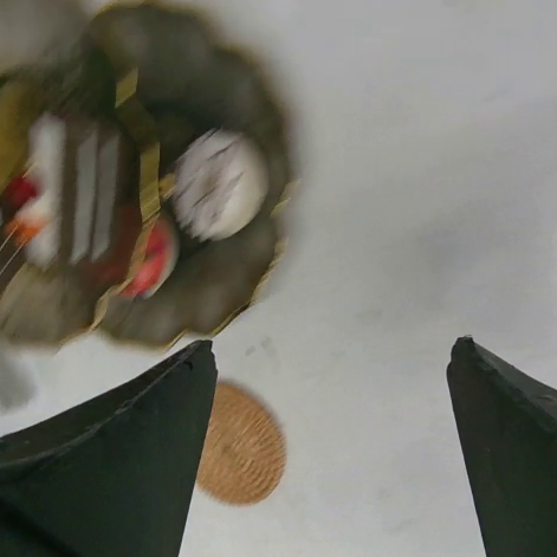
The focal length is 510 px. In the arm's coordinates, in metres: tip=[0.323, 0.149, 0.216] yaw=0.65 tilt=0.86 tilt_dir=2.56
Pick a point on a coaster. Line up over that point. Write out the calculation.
Coaster: pixel (241, 466)
Where the gripper would land: (445, 290)
Gap right in the picture ≈ -0.157 m
Gap up in the picture ≈ -0.146 m
Picture right, in the arm's axes = (cos(yaw), sin(yaw)) = (cos(0.65), sin(0.65)) = (0.796, 0.605)
Picture up, in the arm's axes = (-sin(yaw), cos(yaw)) = (-0.605, 0.796)
Move = gap right × picture right + gap up × picture up = -0.157 × (0.796, 0.605) + (-0.146) × (-0.605, 0.796) = (-0.037, -0.211) m
Goal = tip + move = (0.323, 0.149) + (-0.037, -0.211) = (0.286, -0.062) m
Length of the move = √((-0.037)² + (-0.211)²) = 0.214 m
Already lined up (within 0.02 m)? 0.214 ≥ 0.02, so no
